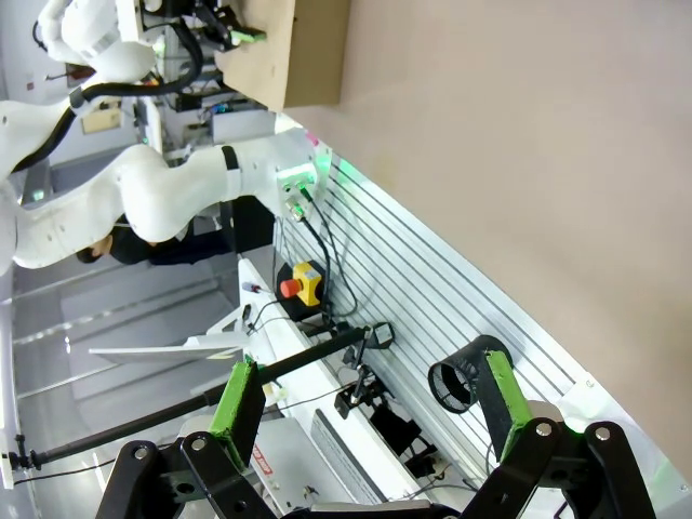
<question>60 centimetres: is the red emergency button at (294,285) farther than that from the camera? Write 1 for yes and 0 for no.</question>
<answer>1</answer>
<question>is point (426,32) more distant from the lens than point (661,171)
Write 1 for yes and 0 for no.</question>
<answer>1</answer>
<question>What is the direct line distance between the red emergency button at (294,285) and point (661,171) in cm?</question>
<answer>roughly 79 centimetres</answer>
